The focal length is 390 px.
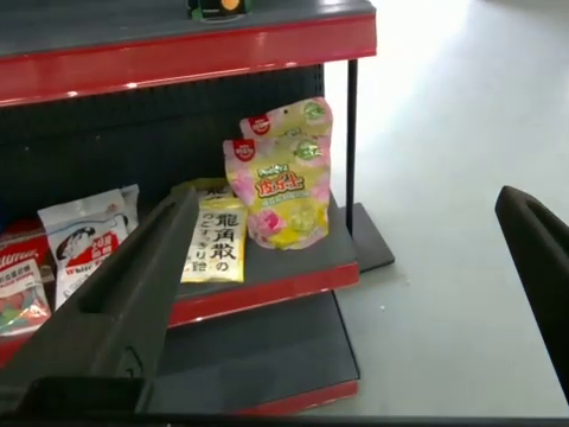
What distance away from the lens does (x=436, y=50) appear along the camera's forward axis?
2.192 meters

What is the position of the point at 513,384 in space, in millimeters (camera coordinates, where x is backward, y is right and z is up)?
(-992, 616, -461)

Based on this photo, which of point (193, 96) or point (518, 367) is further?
point (518, 367)

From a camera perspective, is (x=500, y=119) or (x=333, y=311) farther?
(x=500, y=119)

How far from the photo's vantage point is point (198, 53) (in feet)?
1.216

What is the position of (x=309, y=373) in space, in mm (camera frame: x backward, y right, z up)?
(-962, 66, -397)

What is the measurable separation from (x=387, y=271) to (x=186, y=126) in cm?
79.1

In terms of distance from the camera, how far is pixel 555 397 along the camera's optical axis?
962 millimetres

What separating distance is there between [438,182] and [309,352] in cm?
89.8

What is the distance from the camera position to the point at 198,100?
0.734 metres

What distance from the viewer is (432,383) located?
3.300ft

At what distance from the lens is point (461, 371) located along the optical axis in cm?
102.0

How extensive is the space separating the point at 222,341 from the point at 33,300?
1.585ft

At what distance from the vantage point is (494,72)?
6.678 ft

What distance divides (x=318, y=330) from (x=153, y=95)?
69.4 cm

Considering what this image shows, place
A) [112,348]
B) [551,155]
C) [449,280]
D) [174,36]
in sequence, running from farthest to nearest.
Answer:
[551,155]
[449,280]
[174,36]
[112,348]

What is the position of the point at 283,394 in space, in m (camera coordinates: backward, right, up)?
(-0.936, 0.001, -0.436)

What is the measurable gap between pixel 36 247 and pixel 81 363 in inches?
29.68

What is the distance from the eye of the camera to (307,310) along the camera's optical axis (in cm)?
107.2

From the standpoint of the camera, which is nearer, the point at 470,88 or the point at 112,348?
the point at 112,348

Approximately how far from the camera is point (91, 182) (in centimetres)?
82.0

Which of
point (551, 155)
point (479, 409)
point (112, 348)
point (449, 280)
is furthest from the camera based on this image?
point (551, 155)

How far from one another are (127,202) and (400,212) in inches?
38.04
